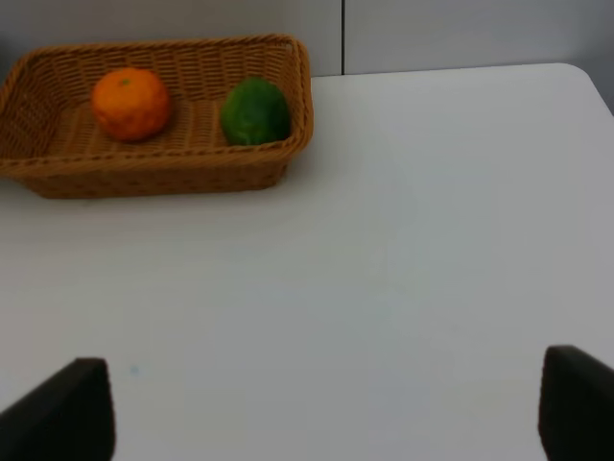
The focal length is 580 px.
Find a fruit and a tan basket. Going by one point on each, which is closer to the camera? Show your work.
Fruit: pixel (130, 100), depth ≈ 54.4 cm
Tan basket: pixel (52, 81), depth ≈ 61.5 cm
Comparison: 54.4 < 61.5
Answer: fruit
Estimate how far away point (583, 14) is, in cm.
62.3
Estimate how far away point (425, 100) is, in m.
0.630
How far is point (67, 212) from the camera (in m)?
0.530
